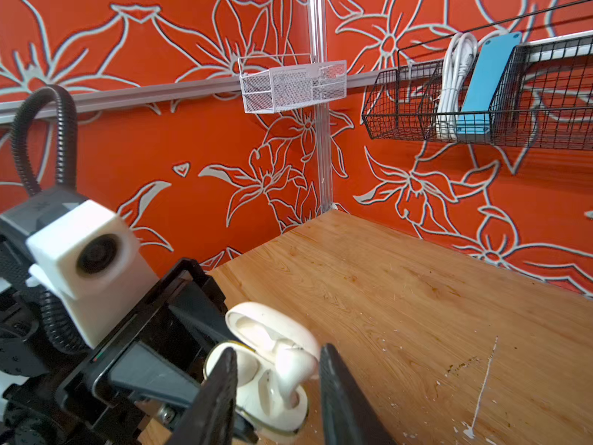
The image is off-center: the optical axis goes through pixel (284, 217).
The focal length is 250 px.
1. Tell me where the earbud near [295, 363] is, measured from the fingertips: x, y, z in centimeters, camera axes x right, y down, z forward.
(0.8, 0.9, 1.2)
